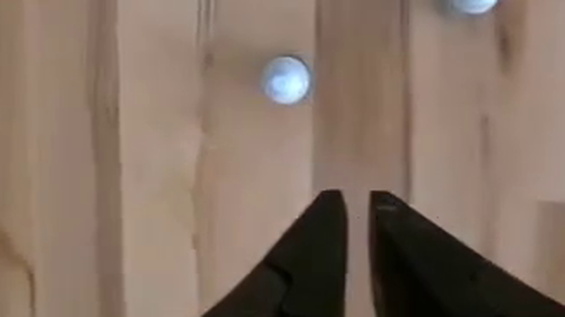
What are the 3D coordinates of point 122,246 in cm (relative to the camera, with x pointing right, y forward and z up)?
(-7.4, 26.8, -4.1)

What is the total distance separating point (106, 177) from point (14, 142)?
1.83 inches

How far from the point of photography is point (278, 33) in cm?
24.1

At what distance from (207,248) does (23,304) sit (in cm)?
9.6

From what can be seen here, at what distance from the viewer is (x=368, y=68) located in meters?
0.238

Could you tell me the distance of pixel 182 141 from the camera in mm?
255

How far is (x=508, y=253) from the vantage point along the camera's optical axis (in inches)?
9.66

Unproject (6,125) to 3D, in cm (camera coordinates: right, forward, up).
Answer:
(-12.8, 26.4, 1.6)

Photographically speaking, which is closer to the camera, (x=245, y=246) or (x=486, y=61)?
(x=486, y=61)

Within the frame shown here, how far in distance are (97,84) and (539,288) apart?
21.7cm

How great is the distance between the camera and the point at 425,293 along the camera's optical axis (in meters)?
0.071

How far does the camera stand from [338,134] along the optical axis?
0.805ft

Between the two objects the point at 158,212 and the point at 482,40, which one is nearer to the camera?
the point at 482,40

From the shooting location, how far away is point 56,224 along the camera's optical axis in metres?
0.270

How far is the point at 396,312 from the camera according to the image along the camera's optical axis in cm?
8.6

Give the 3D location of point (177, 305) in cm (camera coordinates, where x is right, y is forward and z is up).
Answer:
(-4.8, 26.9, -6.8)

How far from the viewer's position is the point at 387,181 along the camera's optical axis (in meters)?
0.246

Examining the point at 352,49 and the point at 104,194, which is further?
the point at 104,194

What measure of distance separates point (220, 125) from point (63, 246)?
96mm

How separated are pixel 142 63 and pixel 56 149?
58mm

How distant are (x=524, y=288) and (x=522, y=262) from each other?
195mm
